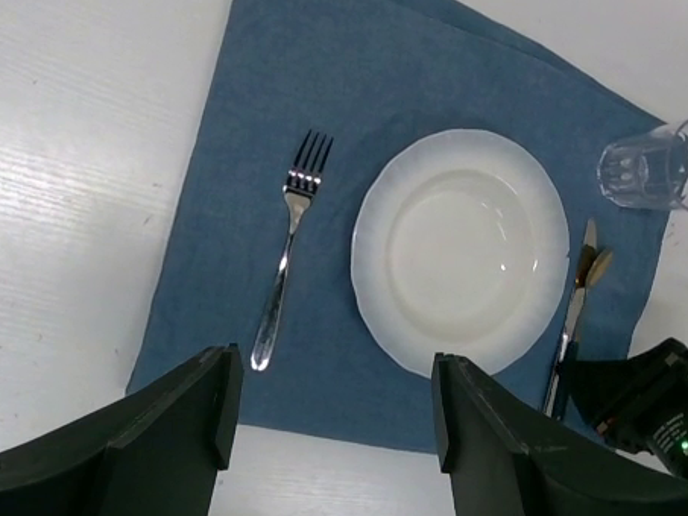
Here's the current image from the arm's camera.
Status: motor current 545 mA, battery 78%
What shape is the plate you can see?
The plate is round.
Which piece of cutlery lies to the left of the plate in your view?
The fork
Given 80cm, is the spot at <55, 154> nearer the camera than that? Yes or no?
Yes.
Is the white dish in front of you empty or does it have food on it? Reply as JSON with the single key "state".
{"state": "empty"}
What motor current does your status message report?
My status message reports a motor current of 545 mA.
